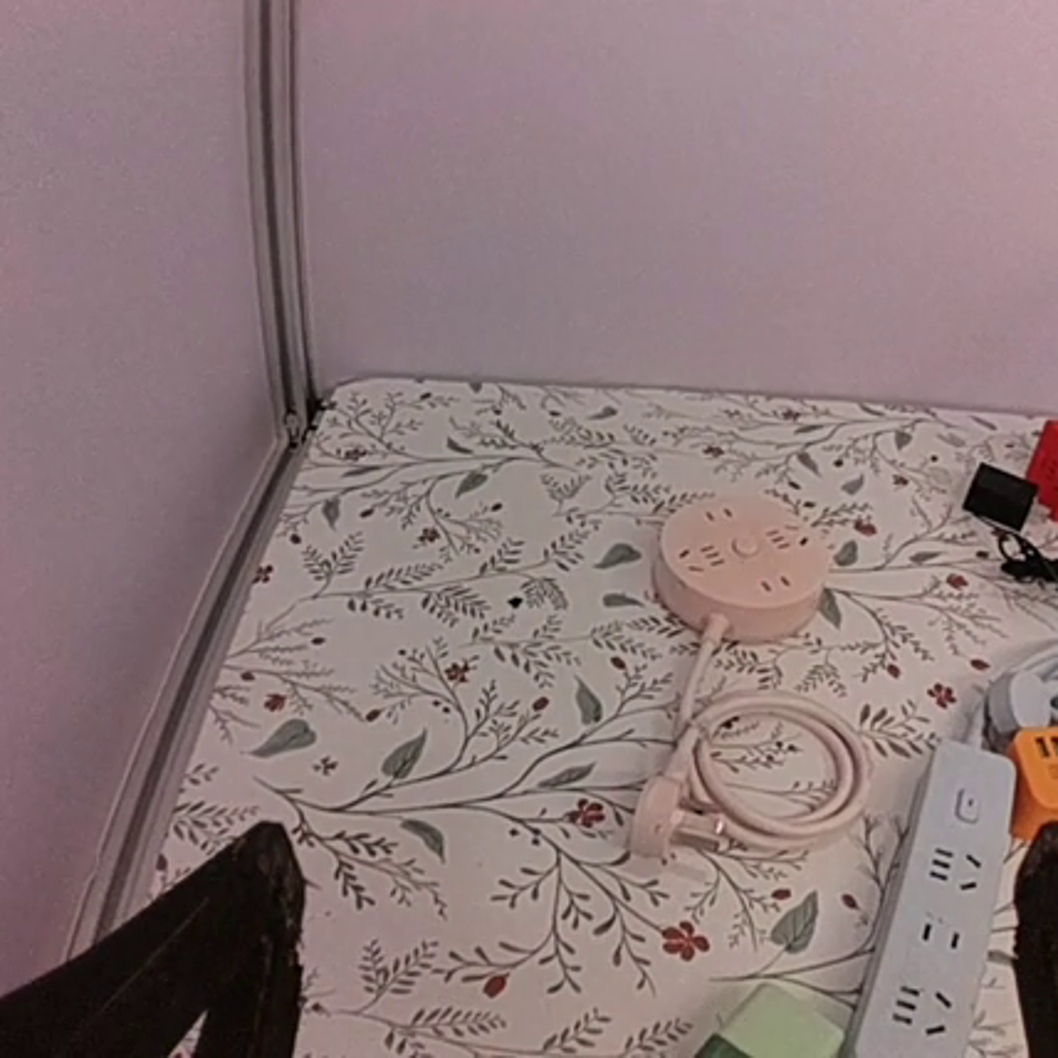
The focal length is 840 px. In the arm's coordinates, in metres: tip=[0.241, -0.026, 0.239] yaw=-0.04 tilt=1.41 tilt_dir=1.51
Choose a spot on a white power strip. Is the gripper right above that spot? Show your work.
White power strip: pixel (925, 972)
Spot straight below the gripper: below the image
Error right in the image ≈ 0.133 m
Error up in the image ≈ 0.068 m
Image right, in the arm's axes = (cos(yaw), sin(yaw)) = (cos(-0.04), sin(-0.04)) = (0.999, -0.040)
Image up, in the arm's axes = (-sin(yaw), cos(yaw)) = (0.040, 0.999)
Move = error right × image right + error up × image up = 0.133 × (0.999, -0.040) + 0.068 × (0.040, 0.999) = (0.136, 0.063) m
New position = tip + move = (0.241, -0.026) + (0.136, 0.063) = (0.377, 0.037) m
Distance to move = √(0.136² + 0.063²) = 0.150 m
Lined up (within 0.02 m)? 0.150 ≥ 0.02, so no
